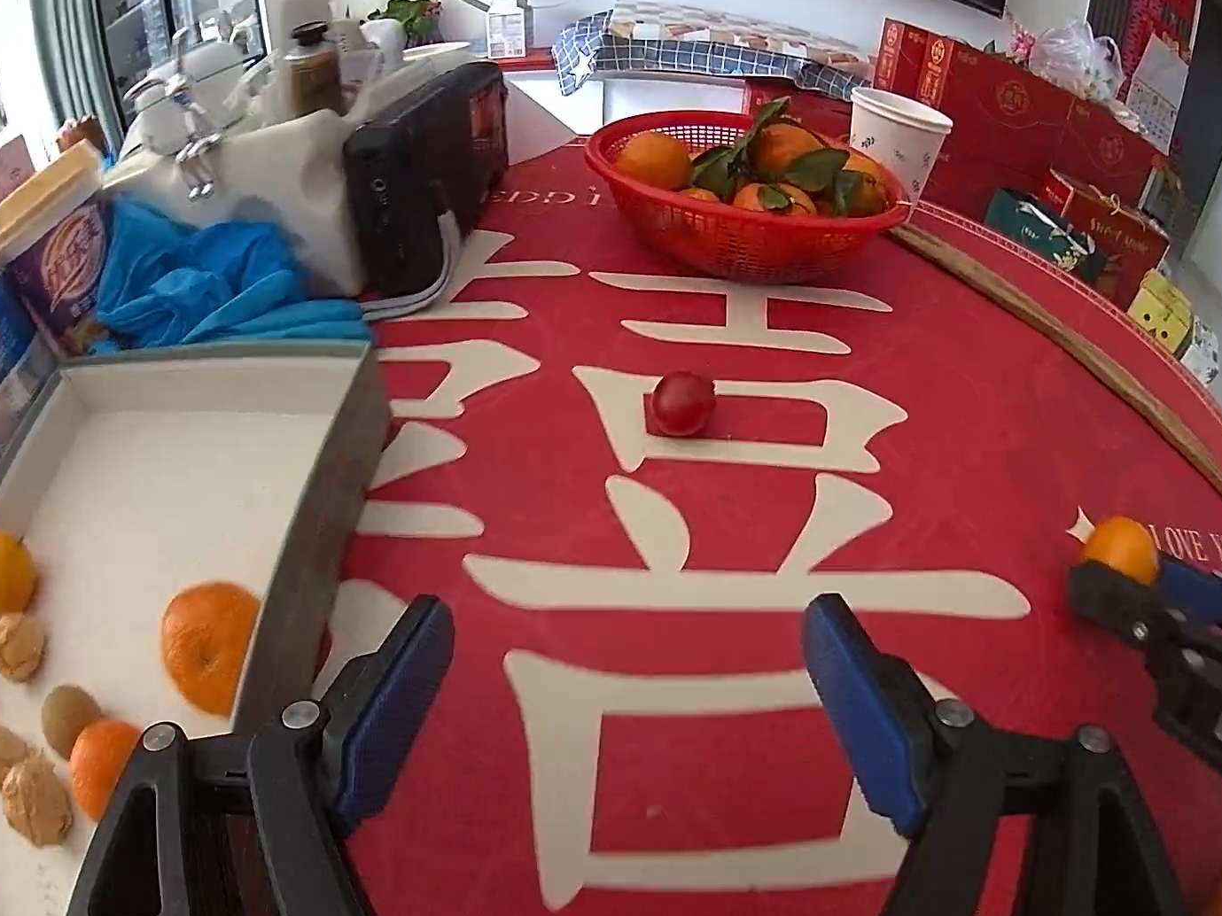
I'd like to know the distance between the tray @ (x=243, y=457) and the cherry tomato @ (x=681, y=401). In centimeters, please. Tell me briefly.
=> The Euclidean distance from the tray @ (x=243, y=457) to the cherry tomato @ (x=681, y=401) measures 16 centimeters.
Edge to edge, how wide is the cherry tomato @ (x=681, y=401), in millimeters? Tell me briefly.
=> Side to side, the width of the cherry tomato @ (x=681, y=401) is about 21 millimeters.
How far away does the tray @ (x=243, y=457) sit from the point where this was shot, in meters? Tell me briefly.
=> The tray @ (x=243, y=457) appears at a camera distance of 0.17 meters.
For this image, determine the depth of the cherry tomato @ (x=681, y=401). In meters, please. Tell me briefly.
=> The distance between the lens and the cherry tomato @ (x=681, y=401) is 0.18 meters.
